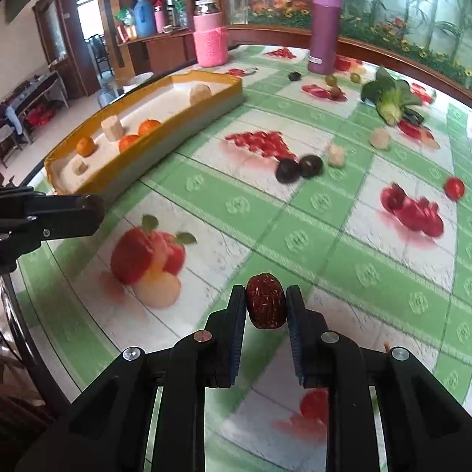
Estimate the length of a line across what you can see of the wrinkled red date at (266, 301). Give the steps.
Real size ~ 2.9 cm
Edge pixels: (261, 273), (271, 329)
Size in pixels = sqrt((271 - 261)**2 + (329 - 273)**2) = 57 px
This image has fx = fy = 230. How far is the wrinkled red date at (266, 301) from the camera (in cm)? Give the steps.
Distance = focal length * real size / size in pixels = 230 * 2.9 / 57 = 11.7 cm
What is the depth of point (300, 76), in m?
0.39
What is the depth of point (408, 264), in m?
0.19
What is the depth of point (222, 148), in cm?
26.9
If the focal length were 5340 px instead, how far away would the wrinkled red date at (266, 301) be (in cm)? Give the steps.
Distance = focal length * real size / size in pixels = 5340 * 2.9 / 57 = 271.7 cm
